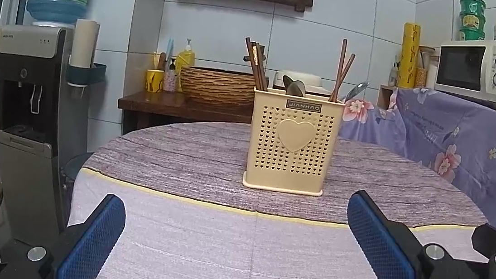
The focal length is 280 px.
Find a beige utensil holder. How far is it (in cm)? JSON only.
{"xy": [294, 131], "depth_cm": 40.9}
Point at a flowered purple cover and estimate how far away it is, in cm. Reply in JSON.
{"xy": [445, 129], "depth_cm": 85.7}
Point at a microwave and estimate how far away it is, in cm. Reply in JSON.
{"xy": [473, 68], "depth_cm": 82.0}
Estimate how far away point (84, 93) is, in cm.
100.6
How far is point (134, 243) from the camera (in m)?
0.254
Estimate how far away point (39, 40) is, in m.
0.748
